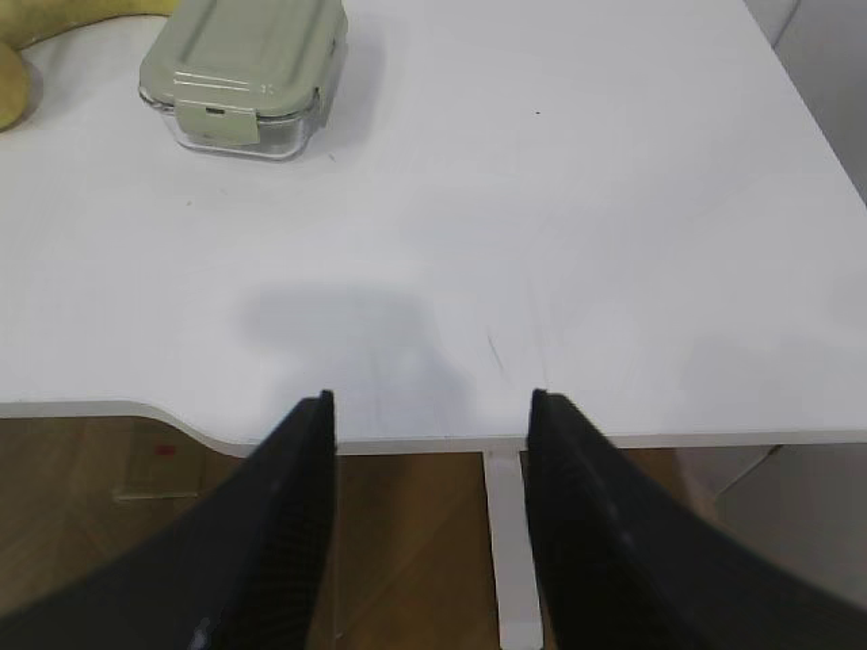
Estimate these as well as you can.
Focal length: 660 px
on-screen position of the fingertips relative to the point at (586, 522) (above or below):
above
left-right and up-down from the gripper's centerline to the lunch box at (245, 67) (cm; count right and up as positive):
[-10.1, +3.6]
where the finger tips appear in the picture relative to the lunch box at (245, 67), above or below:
below
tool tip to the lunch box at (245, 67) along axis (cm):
31.5
